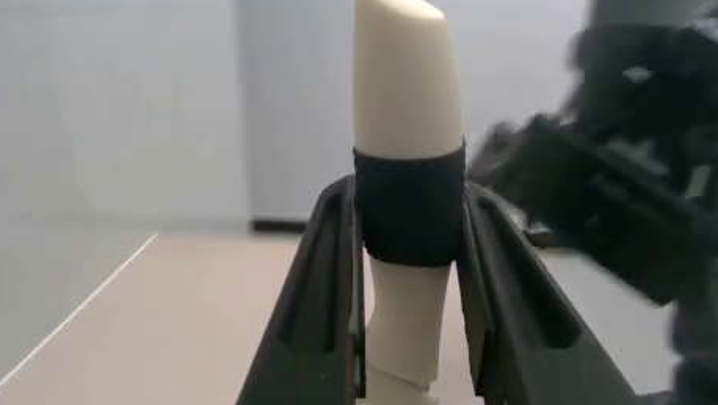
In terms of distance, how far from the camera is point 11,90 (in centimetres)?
57.9

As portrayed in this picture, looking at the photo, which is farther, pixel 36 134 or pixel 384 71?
pixel 36 134

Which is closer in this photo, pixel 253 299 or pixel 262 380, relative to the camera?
pixel 262 380

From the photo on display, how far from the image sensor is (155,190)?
955mm

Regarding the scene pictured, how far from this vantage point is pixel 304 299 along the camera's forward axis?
0.09 metres

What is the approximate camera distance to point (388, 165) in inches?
4.02

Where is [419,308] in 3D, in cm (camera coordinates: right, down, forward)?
(1.4, 2.5, 11.9)

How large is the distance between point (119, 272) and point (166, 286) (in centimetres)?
9.9

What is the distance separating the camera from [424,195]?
102 millimetres

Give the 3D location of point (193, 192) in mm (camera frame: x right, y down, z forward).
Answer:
(-361, -22, 1129)

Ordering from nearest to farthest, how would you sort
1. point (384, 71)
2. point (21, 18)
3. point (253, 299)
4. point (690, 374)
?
point (384, 71)
point (690, 374)
point (21, 18)
point (253, 299)

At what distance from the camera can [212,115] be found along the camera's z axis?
1.19m

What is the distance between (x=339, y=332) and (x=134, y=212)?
2.886ft

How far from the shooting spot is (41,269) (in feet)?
2.13

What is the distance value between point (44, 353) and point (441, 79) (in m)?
0.71

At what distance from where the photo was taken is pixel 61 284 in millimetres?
689

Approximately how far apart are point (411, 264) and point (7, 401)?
25.22 inches

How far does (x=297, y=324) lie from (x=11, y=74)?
644mm

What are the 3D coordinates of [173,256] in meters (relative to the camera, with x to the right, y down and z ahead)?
(-0.328, 0.096, 0.910)

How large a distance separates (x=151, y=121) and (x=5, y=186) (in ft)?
1.18

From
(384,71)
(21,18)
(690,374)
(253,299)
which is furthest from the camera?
(253,299)

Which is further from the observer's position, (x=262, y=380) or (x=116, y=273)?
(x=116, y=273)

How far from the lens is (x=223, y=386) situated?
1.958ft
